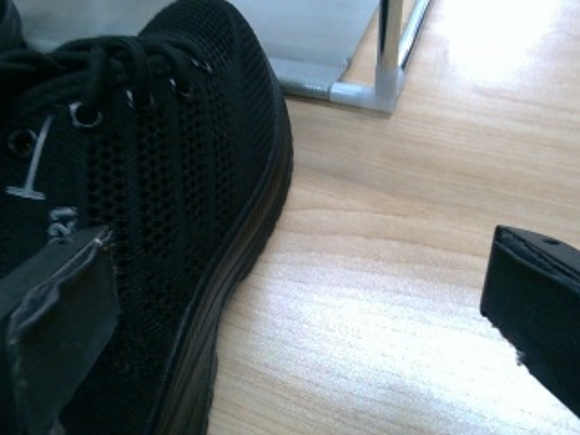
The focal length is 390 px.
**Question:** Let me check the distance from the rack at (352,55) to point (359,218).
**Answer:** about 11.8 centimetres

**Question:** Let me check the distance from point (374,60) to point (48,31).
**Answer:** about 26.8 centimetres

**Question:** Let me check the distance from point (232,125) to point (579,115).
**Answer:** about 17.5 centimetres

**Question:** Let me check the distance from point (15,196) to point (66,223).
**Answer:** about 1.8 centimetres

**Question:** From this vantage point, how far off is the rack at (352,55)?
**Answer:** about 24.6 centimetres

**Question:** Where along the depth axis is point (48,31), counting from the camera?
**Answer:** about 31.1 centimetres

